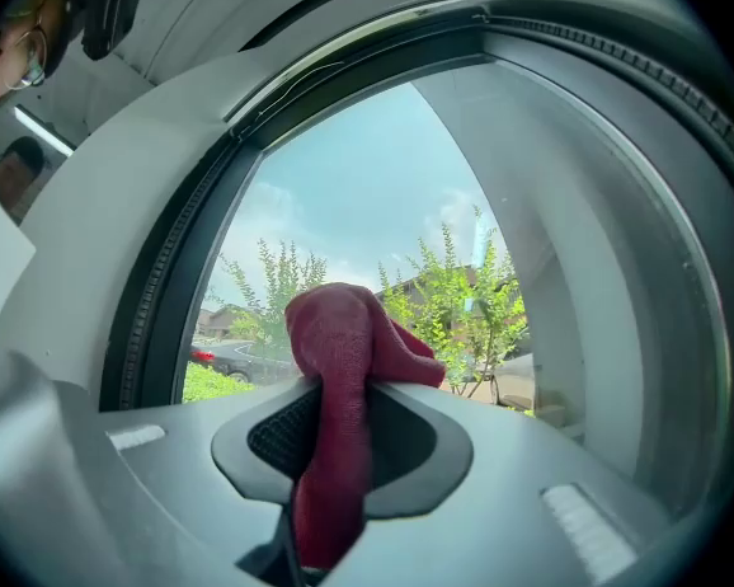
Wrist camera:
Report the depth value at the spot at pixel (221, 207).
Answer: Depth: 0.342 m.
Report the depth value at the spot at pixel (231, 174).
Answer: Depth: 0.362 m.
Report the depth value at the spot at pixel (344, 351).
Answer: Depth: 0.102 m.
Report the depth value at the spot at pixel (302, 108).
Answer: Depth: 0.344 m.
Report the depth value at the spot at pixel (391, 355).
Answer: Depth: 0.107 m.
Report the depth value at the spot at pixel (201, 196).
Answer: Depth: 0.295 m.
